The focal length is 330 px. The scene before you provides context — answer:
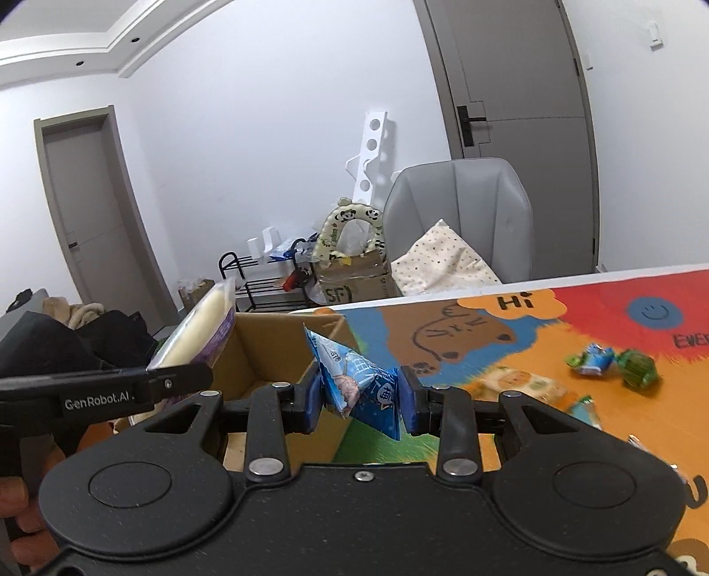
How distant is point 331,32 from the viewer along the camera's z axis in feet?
4.885

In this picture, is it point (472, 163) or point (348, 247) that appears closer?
point (472, 163)

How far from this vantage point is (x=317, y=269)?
71.11 inches

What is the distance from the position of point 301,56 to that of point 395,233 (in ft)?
4.741

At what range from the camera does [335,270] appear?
1781 mm

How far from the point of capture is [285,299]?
2288 mm

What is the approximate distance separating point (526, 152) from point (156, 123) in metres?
2.623

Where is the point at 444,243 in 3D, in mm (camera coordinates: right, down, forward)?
(243, -150, 973)

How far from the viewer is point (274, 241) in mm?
2113

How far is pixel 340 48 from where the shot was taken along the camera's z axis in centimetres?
152.9

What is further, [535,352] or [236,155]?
[236,155]

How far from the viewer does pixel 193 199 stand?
7.238 feet

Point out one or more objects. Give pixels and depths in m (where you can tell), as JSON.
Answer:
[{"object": "open cardboard box", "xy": [266, 350], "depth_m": 0.374}, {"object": "colourful table mat", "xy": [576, 328], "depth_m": 0.356}, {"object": "cream cake packet", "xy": [200, 328]}, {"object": "crumpled blue snack packet", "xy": [361, 386], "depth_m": 0.123}]

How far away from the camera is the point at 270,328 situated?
14.04 inches

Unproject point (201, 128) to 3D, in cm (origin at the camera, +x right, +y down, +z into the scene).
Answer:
(-114.2, -116.5, 193.7)

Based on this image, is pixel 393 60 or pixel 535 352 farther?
pixel 393 60

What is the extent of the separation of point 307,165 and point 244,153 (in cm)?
46.7

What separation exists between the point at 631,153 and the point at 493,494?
1.674 meters
